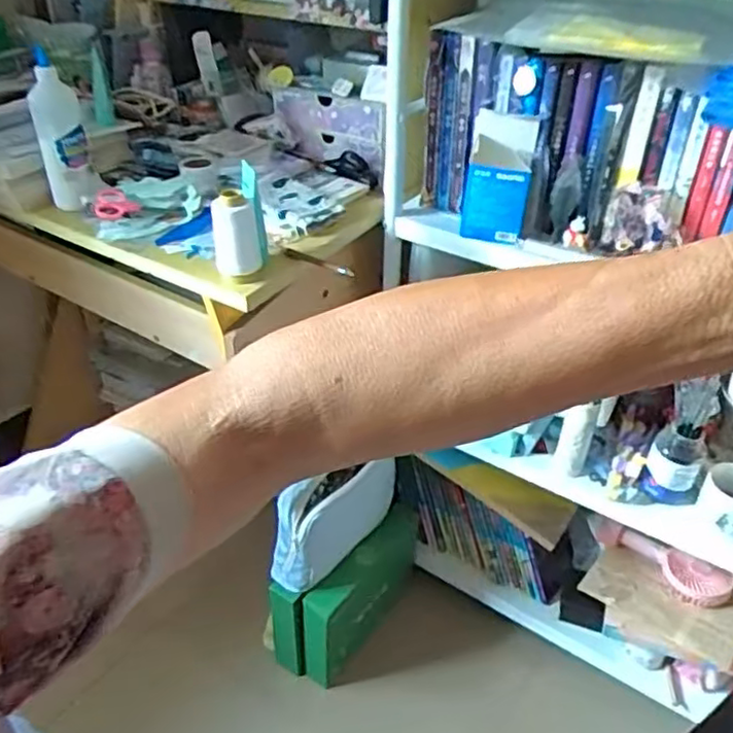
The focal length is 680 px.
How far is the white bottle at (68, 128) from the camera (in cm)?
87.4
